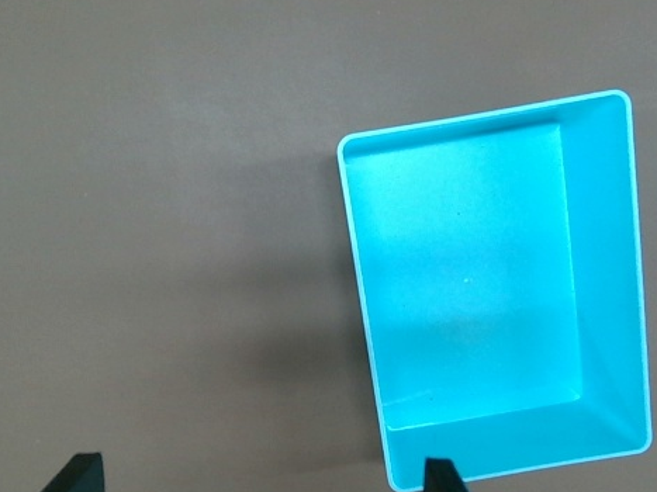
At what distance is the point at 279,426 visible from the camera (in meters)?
0.573

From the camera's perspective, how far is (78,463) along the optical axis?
0.136 metres

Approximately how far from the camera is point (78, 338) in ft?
1.805

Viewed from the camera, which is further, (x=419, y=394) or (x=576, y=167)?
(x=419, y=394)

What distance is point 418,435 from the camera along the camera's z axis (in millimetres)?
567

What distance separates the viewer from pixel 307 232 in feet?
1.813

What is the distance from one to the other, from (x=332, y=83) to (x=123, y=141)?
8.40 inches

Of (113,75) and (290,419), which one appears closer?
(113,75)

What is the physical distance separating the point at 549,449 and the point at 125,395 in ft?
1.396

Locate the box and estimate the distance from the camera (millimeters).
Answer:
[471, 273], 565 millimeters

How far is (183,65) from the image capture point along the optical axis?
0.528 meters

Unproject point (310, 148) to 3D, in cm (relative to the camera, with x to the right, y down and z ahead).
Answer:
(-1.9, -9.6, 54.4)

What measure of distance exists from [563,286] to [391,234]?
0.188 metres

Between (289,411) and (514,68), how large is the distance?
416 mm

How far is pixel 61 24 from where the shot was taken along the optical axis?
517mm

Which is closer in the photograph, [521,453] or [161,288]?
[521,453]

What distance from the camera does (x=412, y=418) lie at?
580 millimetres

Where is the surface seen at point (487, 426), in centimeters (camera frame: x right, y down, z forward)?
(16.4, 18.8, 56.1)
